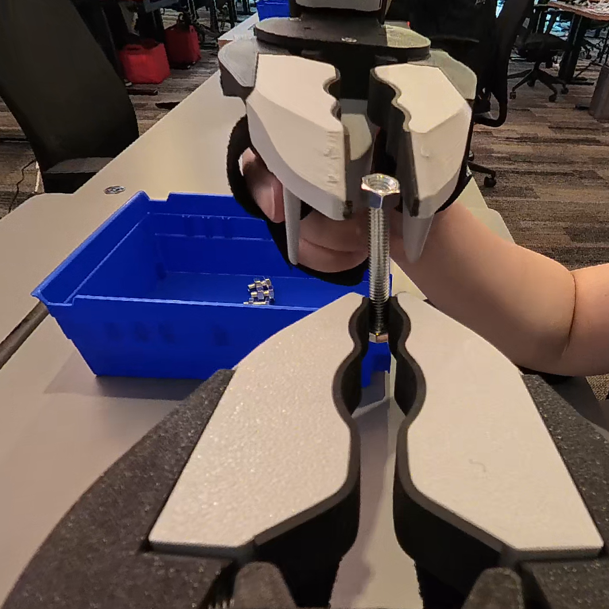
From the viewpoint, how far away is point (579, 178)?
266.3 centimetres

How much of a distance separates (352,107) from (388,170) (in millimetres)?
31

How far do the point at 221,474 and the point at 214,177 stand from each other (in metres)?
0.95

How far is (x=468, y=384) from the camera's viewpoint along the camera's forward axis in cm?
8.8

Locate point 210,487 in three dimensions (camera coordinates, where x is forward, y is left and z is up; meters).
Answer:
(0.073, 0.013, -0.028)

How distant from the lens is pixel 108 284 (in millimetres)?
516

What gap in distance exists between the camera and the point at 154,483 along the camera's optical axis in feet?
0.25

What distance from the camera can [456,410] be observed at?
82mm

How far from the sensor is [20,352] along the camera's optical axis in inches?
20.48

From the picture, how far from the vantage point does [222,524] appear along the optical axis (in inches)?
2.65

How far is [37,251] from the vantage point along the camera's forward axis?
0.69 metres

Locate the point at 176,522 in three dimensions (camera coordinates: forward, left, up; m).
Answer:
(0.069, 0.017, -0.031)

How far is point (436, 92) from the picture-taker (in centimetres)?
14.9

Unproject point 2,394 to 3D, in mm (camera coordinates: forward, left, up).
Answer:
(471, 264, -83)
